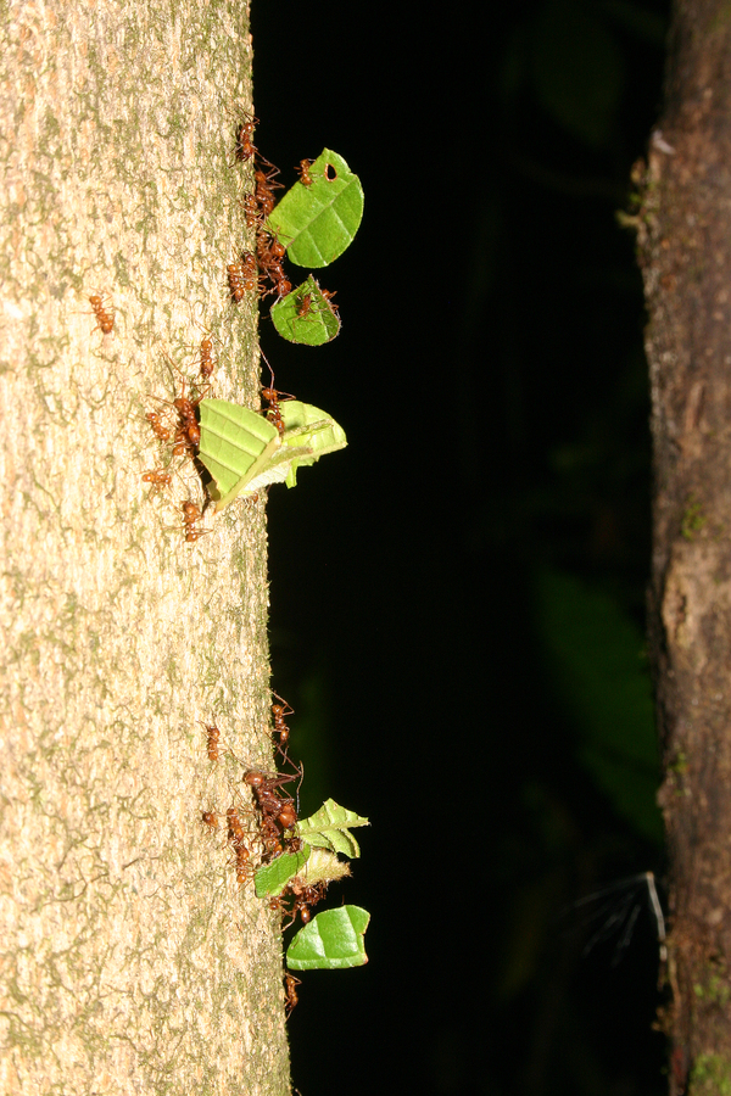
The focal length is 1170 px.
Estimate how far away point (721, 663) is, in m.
0.216
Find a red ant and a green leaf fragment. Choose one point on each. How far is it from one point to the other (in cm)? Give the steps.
Red ant: pixel (184, 424), depth: about 14.9 cm
Green leaf fragment: pixel (261, 446), depth: about 14.9 cm
Difference across the image: about 1.0 cm
Depth difference = 14.9 - 14.9 = 0.0 cm
Distance = sqrt(difference across the image^2 + depth difference^2) = sqrt(1.0^2 + 0.0^2) = 1.0 cm
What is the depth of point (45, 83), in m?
0.138
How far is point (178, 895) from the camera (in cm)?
15.1
